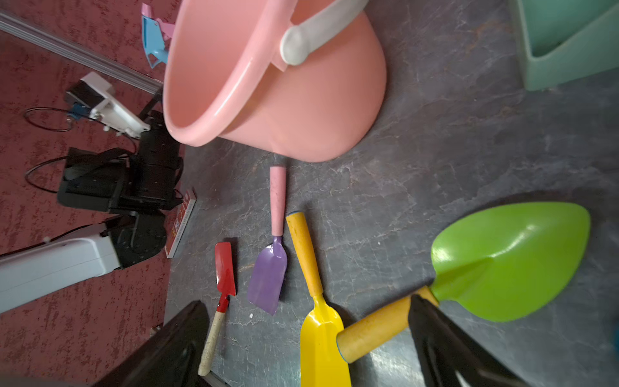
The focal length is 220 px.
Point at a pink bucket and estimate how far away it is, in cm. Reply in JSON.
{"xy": [301, 112], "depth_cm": 18.7}
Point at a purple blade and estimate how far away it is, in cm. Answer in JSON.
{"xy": [269, 268], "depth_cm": 34.4}
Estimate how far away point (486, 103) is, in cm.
19.6
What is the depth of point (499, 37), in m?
0.196
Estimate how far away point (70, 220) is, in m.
0.564
